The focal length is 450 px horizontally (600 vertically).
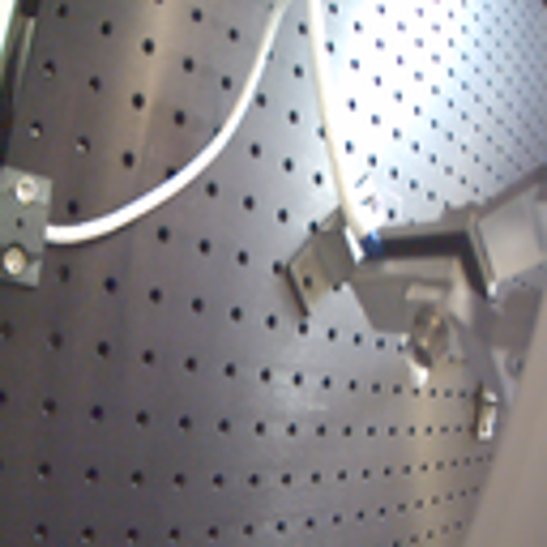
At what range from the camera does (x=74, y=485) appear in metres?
0.201

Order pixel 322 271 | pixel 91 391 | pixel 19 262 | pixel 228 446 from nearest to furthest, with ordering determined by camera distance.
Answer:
pixel 19 262
pixel 91 391
pixel 228 446
pixel 322 271

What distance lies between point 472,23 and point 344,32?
0.661 ft

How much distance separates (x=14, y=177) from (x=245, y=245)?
130 millimetres

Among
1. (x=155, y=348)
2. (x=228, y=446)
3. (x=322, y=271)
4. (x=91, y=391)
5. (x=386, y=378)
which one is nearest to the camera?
(x=91, y=391)

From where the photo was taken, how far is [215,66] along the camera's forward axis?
0.810ft

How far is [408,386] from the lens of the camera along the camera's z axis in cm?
34.4

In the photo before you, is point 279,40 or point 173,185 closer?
point 173,185

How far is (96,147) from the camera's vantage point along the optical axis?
208mm

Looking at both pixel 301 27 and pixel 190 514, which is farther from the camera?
pixel 301 27

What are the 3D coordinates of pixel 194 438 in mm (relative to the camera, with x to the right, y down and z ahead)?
(-46, 67, 239)

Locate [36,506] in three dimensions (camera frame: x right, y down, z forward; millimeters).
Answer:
(-119, 85, 189)

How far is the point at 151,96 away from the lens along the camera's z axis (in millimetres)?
225

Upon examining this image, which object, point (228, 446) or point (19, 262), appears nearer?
point (19, 262)

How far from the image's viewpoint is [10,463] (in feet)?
0.598

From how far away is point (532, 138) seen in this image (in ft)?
1.623

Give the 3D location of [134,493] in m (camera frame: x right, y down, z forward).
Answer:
(-0.075, 0.086, 0.219)

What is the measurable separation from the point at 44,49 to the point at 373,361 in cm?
26.1

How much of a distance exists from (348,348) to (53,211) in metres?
0.200

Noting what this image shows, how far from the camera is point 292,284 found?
0.276 metres

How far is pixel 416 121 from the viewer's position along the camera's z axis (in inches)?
13.79

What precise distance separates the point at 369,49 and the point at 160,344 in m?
0.223

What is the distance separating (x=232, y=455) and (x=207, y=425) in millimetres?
23
